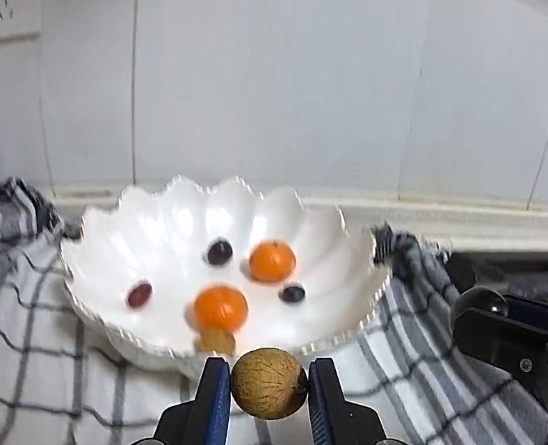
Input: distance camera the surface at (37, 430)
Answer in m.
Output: It's about 0.243 meters away.
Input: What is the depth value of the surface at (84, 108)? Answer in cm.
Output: 43.7 centimeters.
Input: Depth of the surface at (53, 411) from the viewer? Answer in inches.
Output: That's 10.3 inches.
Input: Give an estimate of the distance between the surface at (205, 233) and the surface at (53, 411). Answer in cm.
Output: 25.6 centimeters
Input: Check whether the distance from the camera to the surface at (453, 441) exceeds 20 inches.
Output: no
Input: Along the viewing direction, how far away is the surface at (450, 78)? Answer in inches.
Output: Depth: 19.4 inches.
